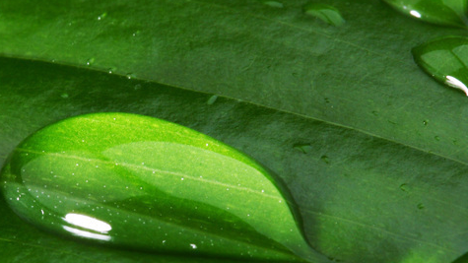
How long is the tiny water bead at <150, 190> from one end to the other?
0.5in
